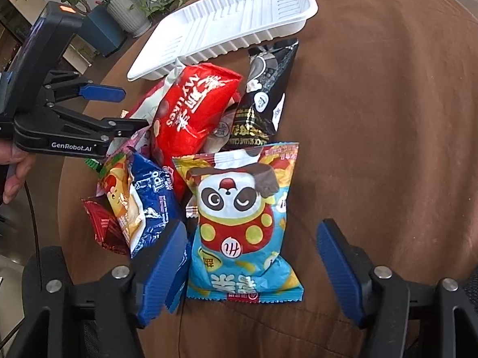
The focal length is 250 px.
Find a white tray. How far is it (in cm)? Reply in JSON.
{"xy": [273, 5], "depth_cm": 32.4}
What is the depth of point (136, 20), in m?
1.844
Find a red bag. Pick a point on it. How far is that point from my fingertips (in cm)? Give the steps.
Where the fingertips would meet: pixel (252, 228), depth ~ 12.9 cm
Red bag: pixel (194, 104), depth ~ 18.0 cm
Forward = object depth - fingertip depth = 18.0 - 12.9 = 5.1 cm
Right of the fingertips ~ -4.3 cm
Down from the fingertips ~ -7.8 cm
Distance = sqrt(forward**2 + right**2 + down**2) = sqrt(5.1**2 + (-4.3)**2 + (-7.8)**2) = 10.3 cm
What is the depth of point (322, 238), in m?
0.104
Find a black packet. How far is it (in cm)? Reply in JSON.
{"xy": [255, 124], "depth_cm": 17.3}
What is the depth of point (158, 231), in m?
0.158
